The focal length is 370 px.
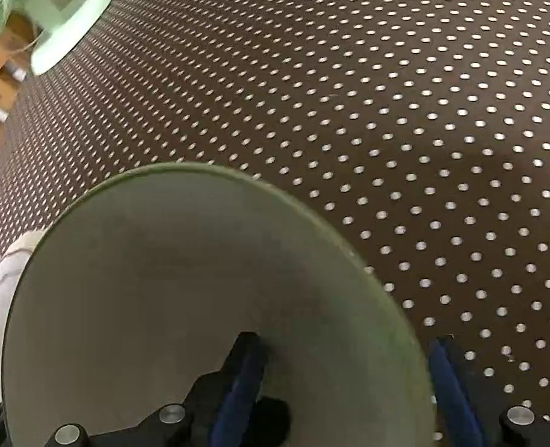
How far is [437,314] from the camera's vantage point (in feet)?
0.472

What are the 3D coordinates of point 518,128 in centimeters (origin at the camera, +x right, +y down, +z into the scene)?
(12.0, -5.1, 15.5)

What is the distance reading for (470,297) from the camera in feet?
0.460

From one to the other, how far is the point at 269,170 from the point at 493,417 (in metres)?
0.165

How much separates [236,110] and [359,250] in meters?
0.123

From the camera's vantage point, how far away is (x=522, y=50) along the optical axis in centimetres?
16.7

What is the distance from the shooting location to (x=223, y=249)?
9.4 cm

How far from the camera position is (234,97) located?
0.235 metres

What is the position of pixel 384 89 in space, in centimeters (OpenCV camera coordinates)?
(5.8, -7.6, 19.2)

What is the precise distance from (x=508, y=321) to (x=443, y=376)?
6.8cm

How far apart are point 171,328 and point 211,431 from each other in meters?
0.052

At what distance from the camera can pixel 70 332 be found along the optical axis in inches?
4.39

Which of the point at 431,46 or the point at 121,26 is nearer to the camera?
the point at 431,46

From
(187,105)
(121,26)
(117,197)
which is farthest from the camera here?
(121,26)

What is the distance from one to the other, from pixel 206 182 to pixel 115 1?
0.498 m

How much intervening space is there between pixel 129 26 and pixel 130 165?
0.212 m

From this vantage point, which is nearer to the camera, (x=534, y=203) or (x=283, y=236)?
(x=283, y=236)

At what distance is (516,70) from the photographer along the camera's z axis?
0.164 metres

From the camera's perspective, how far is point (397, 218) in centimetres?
16.5

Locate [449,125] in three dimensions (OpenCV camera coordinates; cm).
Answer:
(8.7, -5.2, 17.0)

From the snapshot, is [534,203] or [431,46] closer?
[534,203]

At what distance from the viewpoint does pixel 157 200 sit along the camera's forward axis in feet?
0.309

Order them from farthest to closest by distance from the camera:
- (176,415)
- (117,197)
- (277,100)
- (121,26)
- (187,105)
(121,26)
(187,105)
(277,100)
(117,197)
(176,415)
